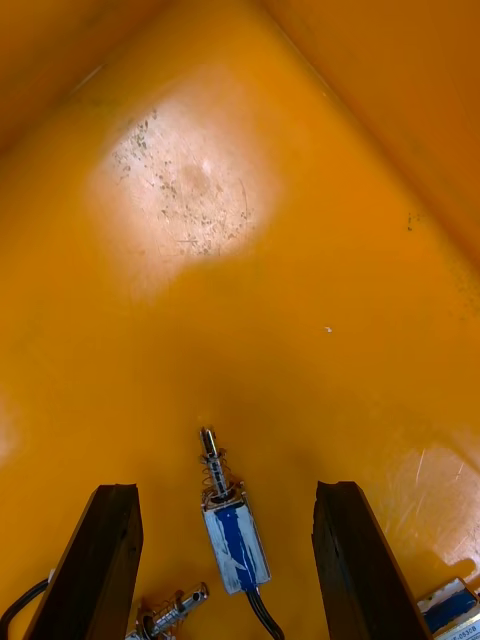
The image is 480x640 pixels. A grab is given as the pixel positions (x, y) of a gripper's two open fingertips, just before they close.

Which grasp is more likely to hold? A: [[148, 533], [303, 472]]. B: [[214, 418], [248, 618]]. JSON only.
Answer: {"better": "A", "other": "blocked"}

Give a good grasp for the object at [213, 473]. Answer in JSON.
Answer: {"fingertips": [[177, 533], [283, 499]]}

